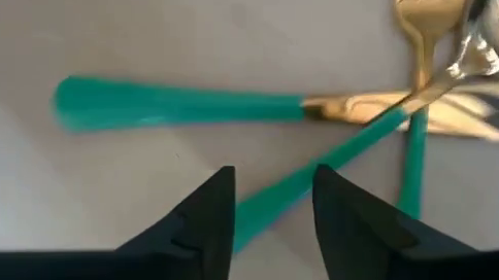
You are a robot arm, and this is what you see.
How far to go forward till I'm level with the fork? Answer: About 3.4 cm.
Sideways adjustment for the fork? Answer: Right 5.7 cm.
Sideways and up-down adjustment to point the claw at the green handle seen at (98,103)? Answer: Left 7.4 cm, then up 1.3 cm.
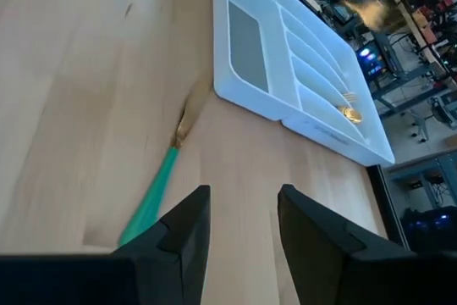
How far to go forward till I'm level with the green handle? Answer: About 9.4 cm.
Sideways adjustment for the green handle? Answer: Left 7.3 cm.
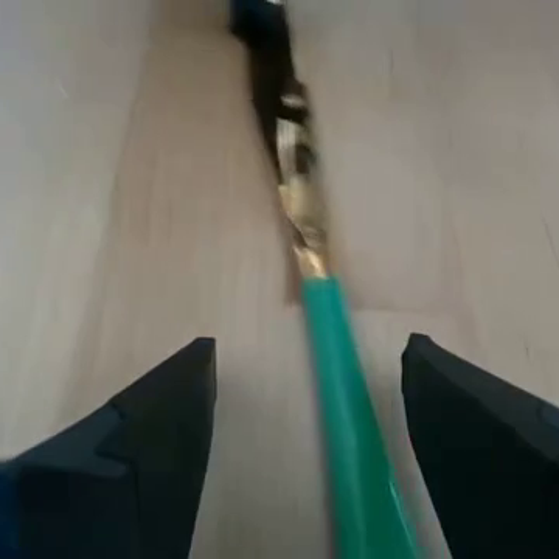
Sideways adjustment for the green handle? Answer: Right 1.2 cm.
